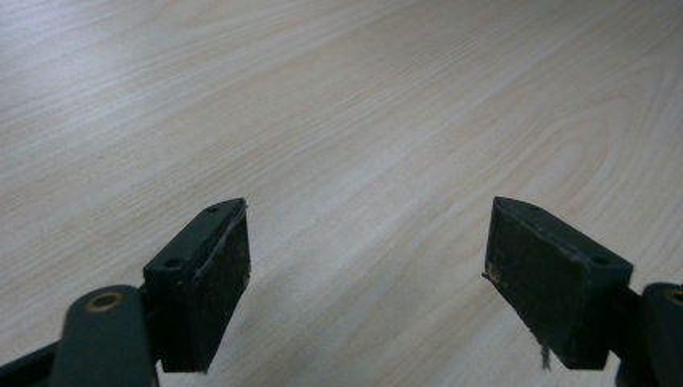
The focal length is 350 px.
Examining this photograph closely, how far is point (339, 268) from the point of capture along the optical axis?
126mm

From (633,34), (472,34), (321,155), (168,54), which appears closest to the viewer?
(321,155)

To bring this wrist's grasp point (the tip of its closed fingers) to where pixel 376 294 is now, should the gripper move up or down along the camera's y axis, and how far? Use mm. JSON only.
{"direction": "down", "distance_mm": 28}

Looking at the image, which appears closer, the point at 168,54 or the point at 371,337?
the point at 371,337

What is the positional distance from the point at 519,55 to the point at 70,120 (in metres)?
0.23

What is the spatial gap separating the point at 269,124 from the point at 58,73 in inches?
3.98

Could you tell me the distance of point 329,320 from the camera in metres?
0.12

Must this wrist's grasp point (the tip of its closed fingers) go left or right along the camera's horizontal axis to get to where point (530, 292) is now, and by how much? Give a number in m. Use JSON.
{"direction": "right", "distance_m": 0.033}

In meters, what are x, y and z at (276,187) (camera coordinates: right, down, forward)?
(-0.026, -0.002, 0.141)

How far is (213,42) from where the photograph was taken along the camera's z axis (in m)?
0.18

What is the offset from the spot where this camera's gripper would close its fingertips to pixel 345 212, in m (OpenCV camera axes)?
(-0.008, 0.000, 0.025)

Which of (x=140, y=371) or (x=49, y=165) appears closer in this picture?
(x=140, y=371)

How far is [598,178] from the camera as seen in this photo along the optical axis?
6.40 inches

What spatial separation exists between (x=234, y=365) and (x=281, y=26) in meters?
0.17

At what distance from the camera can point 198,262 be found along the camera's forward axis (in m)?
0.07

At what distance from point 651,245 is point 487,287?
0.08 m

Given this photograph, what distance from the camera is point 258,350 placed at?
0.11 meters

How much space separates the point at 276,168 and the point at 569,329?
112mm

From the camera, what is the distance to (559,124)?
0.587 feet

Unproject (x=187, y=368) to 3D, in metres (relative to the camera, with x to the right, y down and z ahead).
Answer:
(-0.030, 0.034, 0.067)

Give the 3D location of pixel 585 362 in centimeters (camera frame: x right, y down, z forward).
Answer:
(4.8, 3.3, 6.8)

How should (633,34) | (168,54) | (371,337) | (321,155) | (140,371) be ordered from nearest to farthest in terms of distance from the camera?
(140,371)
(371,337)
(321,155)
(168,54)
(633,34)

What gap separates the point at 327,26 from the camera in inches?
7.86

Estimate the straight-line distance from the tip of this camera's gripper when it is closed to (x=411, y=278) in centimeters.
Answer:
3.1

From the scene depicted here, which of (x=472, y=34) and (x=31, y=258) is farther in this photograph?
(x=472, y=34)

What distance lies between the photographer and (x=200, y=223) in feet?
0.26
